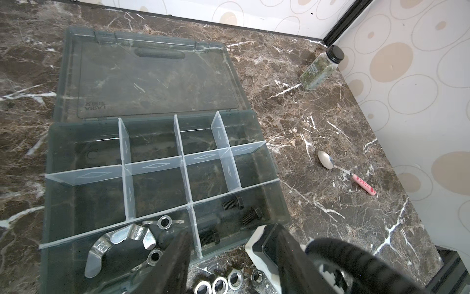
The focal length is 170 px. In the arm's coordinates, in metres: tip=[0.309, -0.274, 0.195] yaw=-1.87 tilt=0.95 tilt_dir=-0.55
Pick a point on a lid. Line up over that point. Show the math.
Lid: pixel (128, 74)
Where the gripper would land: (197, 235)
Offset right in the image ≈ -0.144 m
Offset up in the image ≈ 0.255 m
Image right, in the arm's axes = (cos(yaw), sin(yaw)) = (cos(-1.87), sin(-1.87)) = (-0.295, -0.956)
Image up, in the arm's axes = (-sin(yaw), cos(yaw)) = (0.956, -0.295)
Move = offset right * image right + offset up * image up = -0.144 * (-0.295, -0.956) + 0.255 * (0.956, -0.295) = (0.286, 0.062) m
New position = tip + move = (0.309, -0.274) + (0.286, 0.062) = (0.595, -0.212) m
Distance to move = sqrt(0.286^2 + 0.062^2) = 0.293 m
Lined up before moving (within 0.02 m)? 0.293 >= 0.02, so no
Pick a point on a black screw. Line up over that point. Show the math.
Black screw: pixel (255, 213)
Where the gripper would land: (197, 235)
Offset right in the image ≈ 0.099 m
Offset up in the image ≈ 0.028 m
Image right, in the arm's axes = (cos(yaw), sin(yaw)) = (cos(-1.87), sin(-1.87)) = (-0.295, -0.956)
Image up, in the arm's axes = (-sin(yaw), cos(yaw)) = (0.956, -0.295)
Move = offset right * image right + offset up * image up = 0.099 * (-0.295, -0.956) + 0.028 * (0.956, -0.295) = (-0.002, -0.103) m
New position = tip + move = (0.309, -0.274) + (-0.002, -0.103) = (0.307, -0.377) m
Distance to move = sqrt((-0.002)^2 + (-0.103)^2) = 0.103 m
Lined up before moving (within 0.02 m)? 0.103 >= 0.02, so no
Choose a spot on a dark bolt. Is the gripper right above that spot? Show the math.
Dark bolt: pixel (234, 203)
Where the gripper would land: (197, 235)
Offset right in the image ≈ 0.063 m
Offset up in the image ≈ 0.043 m
Image right, in the arm's axes = (cos(yaw), sin(yaw)) = (cos(-1.87), sin(-1.87)) = (-0.295, -0.956)
Image up, in the arm's axes = (-sin(yaw), cos(yaw)) = (0.956, -0.295)
Move = offset right * image right + offset up * image up = 0.063 * (-0.295, -0.956) + 0.043 * (0.956, -0.295) = (0.023, -0.073) m
New position = tip + move = (0.309, -0.274) + (0.023, -0.073) = (0.332, -0.347) m
Distance to move = sqrt(0.023^2 + (-0.073)^2) = 0.077 m
Lined up (within 0.02 m)? 0.077 >= 0.02, so no
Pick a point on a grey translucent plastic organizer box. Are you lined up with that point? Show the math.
Grey translucent plastic organizer box: pixel (133, 168)
Where the gripper would land: (197, 235)
Offset right in the image ≈ -0.089 m
Offset up in the image ≈ 0.076 m
Image right, in the arm's axes = (cos(yaw), sin(yaw)) = (cos(-1.87), sin(-1.87)) = (-0.295, -0.956)
Image up, in the arm's axes = (-sin(yaw), cos(yaw)) = (0.956, -0.295)
Move = offset right * image right + offset up * image up = -0.089 * (-0.295, -0.956) + 0.076 * (0.956, -0.295) = (0.099, 0.063) m
New position = tip + move = (0.309, -0.274) + (0.099, 0.063) = (0.408, -0.211) m
Distance to move = sqrt(0.099^2 + 0.063^2) = 0.117 m
Lined up (within 0.02 m)? 0.117 >= 0.02, so no
